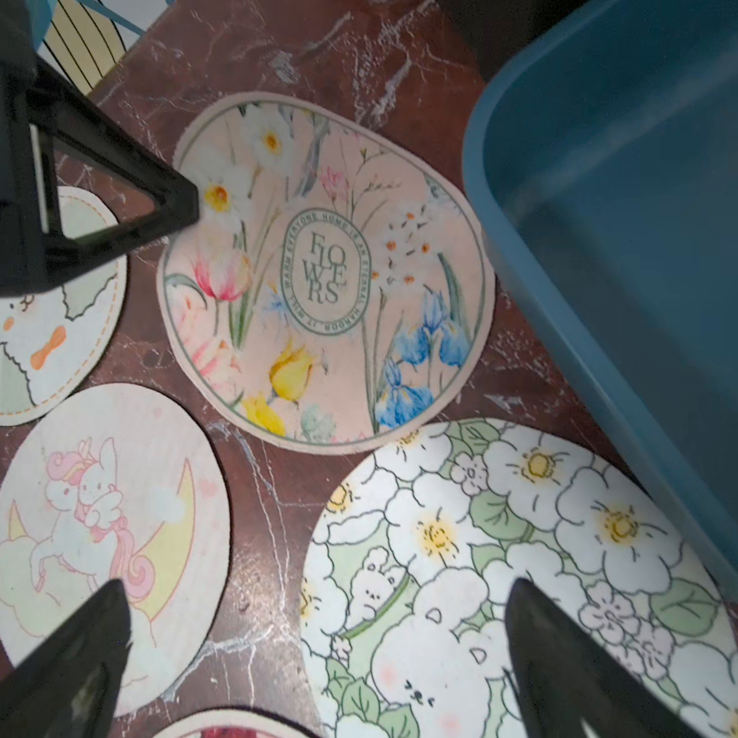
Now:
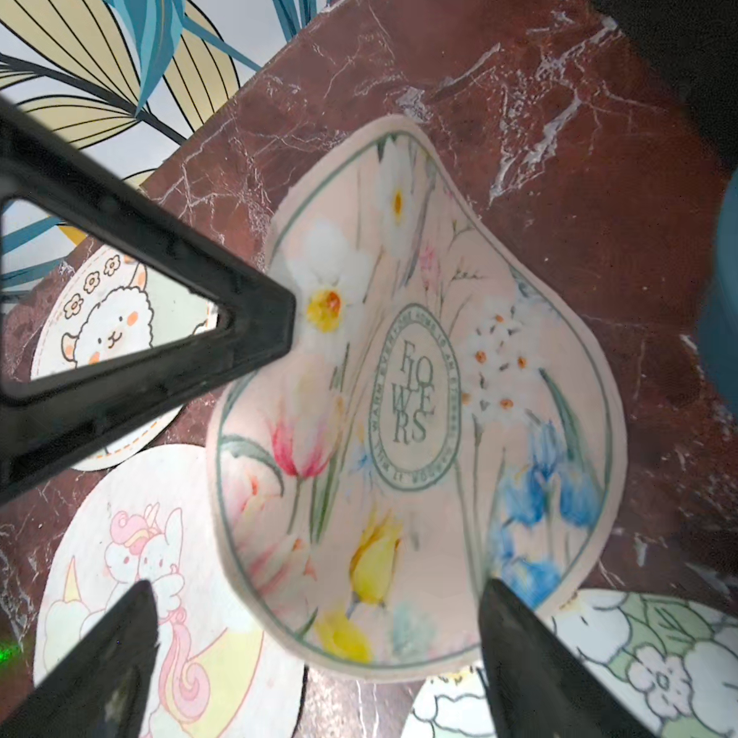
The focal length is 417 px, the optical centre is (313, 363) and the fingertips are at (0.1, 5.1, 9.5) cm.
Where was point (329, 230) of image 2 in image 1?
[212, 151]
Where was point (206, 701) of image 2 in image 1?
[152, 580]
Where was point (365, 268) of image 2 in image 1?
[245, 176]
